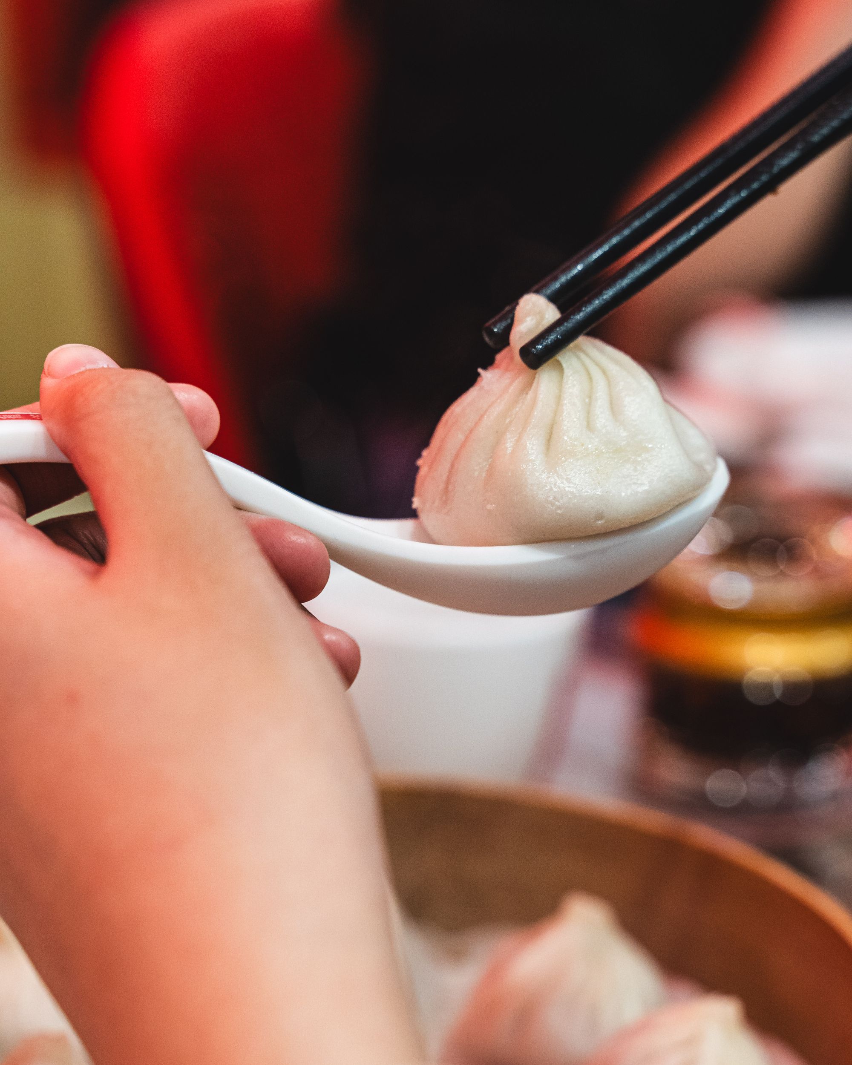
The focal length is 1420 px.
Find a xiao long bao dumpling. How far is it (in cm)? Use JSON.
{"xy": [557, 447], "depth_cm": 23.6}
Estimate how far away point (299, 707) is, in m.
0.187
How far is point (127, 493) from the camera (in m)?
0.191
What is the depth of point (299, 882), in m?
0.179
